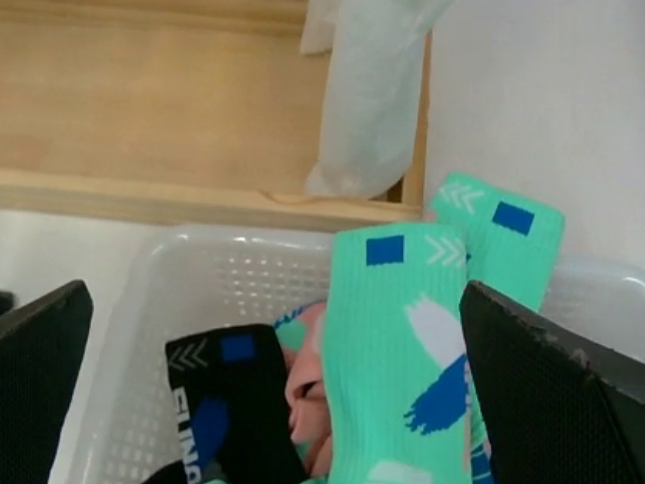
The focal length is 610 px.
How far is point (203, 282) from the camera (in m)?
0.428
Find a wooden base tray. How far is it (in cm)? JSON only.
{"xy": [136, 104], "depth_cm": 59.0}
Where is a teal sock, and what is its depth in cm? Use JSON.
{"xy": [511, 231], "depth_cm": 37.5}
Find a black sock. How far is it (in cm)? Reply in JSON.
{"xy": [228, 375], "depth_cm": 40.6}
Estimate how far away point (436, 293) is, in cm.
34.1
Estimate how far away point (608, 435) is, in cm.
8.3
